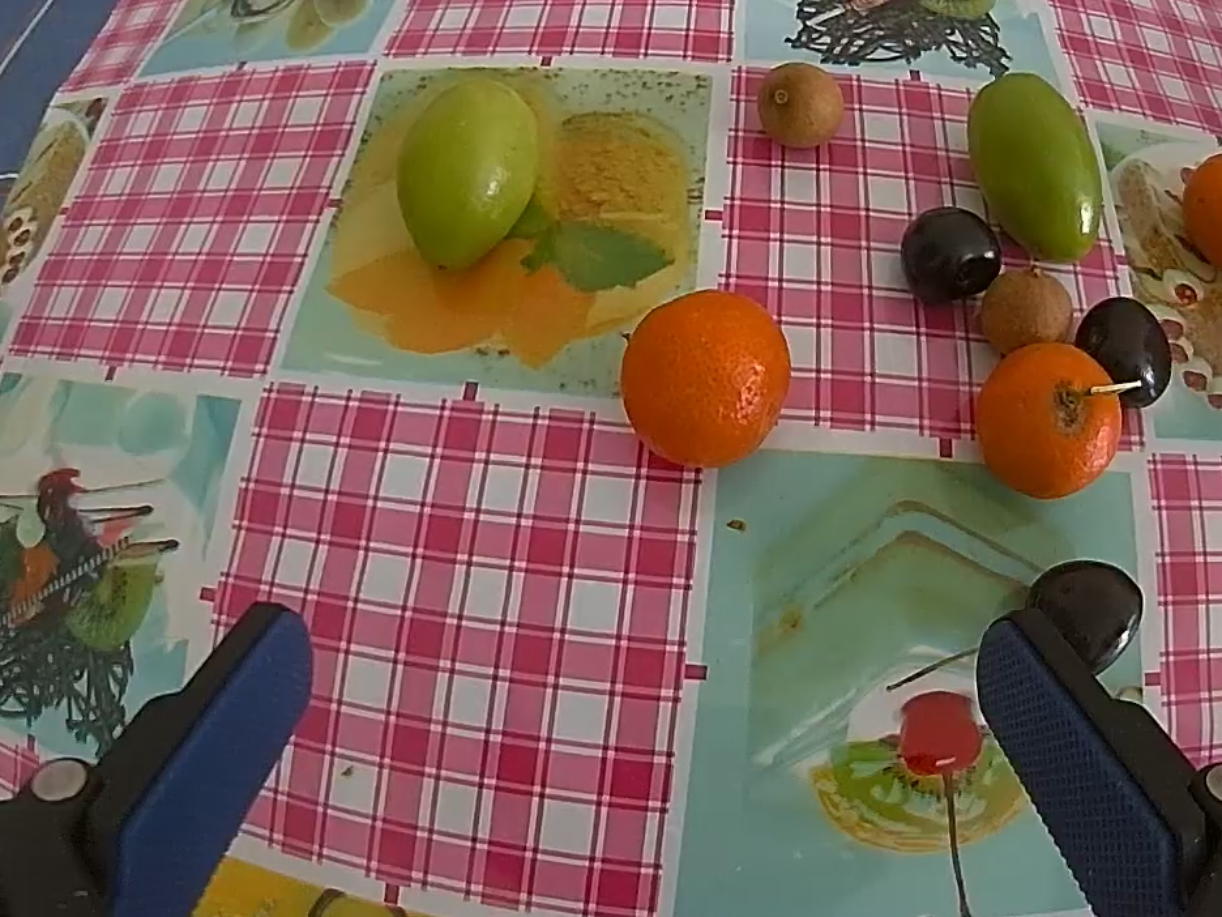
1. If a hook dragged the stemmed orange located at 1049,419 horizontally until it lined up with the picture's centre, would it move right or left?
Left.
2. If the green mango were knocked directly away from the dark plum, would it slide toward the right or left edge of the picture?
Left.
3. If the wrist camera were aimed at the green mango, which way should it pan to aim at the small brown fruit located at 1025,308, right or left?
Right.
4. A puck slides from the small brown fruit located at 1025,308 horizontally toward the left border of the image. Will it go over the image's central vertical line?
Yes.
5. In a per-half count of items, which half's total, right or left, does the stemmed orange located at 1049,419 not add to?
Left.
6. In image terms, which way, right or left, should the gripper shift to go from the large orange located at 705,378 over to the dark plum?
Right.
